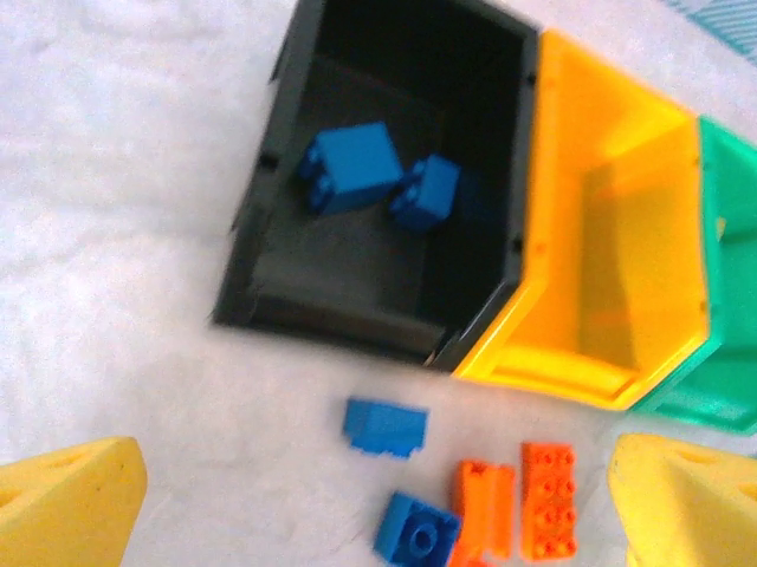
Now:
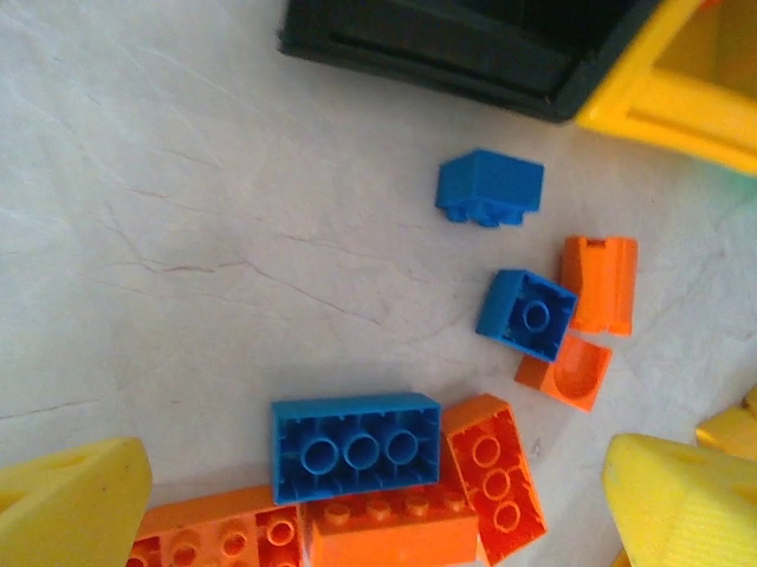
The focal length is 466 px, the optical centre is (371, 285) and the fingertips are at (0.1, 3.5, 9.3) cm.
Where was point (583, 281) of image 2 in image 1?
[467, 506]
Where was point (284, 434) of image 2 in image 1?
out of view
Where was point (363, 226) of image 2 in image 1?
[277, 452]
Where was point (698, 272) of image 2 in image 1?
[582, 485]
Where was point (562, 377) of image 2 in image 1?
out of view
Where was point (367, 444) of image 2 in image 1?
out of view
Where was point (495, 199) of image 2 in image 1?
[385, 436]
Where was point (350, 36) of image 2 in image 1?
[269, 316]
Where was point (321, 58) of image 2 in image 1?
[246, 328]
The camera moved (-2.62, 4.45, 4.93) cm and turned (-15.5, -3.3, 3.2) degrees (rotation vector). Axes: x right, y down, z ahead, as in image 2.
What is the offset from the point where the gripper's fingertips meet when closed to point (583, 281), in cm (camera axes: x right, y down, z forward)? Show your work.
Same point in image 1: (467, 506)
Lens distortion: small
Corrected for the turn = (467, 506) rotated by (15.5, 3.3, -3.2) degrees = (494, 362)
Shift in x = 494 − 583 = -89 px
Pixels from centre = 494 − 371 = 123 px
Depth = (focal length × move right − pixels from centre × move ahead) ÷ shift = (466 × (-2.62) − 123 × 4.93) ÷ (-89) = (-1220.92 − 606.39) ÷ (-89) = -1827.31 ÷ (-89) = 20.5 cm
Right of the camera = (x − centre x) × depth ÷ focal length = (583 − 371) × 20.5 ÷ 466 = 9.3 cm
Down from the camera = (y − centre y) × depth ÷ focal length = (281 − 285) × 20.5 ÷ 466 = -0.2 cm
Offset = (right, down, depth) − fingertips = (9.3, -0.2, 20.5) − (0.1, 3.5, 9.3) = (9.2, -3.7, 11.2) cm
If I closed now, would that point be between the fingertips? no
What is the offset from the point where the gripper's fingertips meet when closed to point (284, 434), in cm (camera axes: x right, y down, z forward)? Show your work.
Same point in image 1: out of view, so can't triangulate
Estimated depth ≈ 16.8 cm
Right of the camera = (x − centre x) × depth ÷ focal length = (284 − 371) × 16.8 ÷ 466 = -3.1 cm
Down from the camera = (y − centre y) × depth ÷ focal length = (434 − 285) × 16.8 ÷ 466 = 5.4 cm
Offset = (right, down, depth) − fingertips = (-3.1, 5.4, 16.8) − (0.1, 3.5, 9.3) = (-3.2, 1.9, 7.5) cm
If I closed now, would that point be between the fingertips? no
